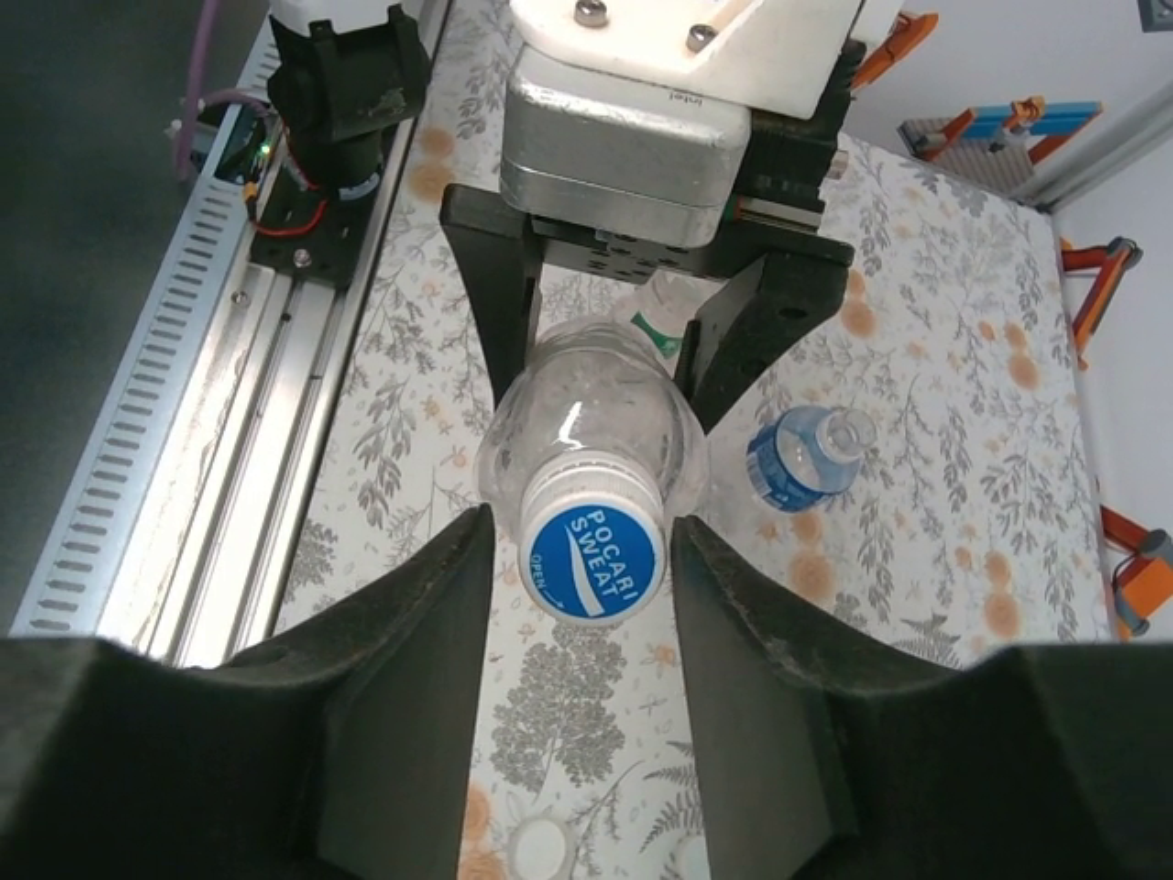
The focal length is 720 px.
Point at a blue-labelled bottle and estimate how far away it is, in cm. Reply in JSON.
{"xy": [801, 461], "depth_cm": 46.0}
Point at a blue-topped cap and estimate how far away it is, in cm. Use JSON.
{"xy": [596, 556], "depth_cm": 14.1}
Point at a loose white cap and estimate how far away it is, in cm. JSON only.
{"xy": [534, 849], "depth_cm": 44.3}
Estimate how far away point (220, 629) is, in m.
0.43
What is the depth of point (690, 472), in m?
0.20
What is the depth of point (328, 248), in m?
0.52
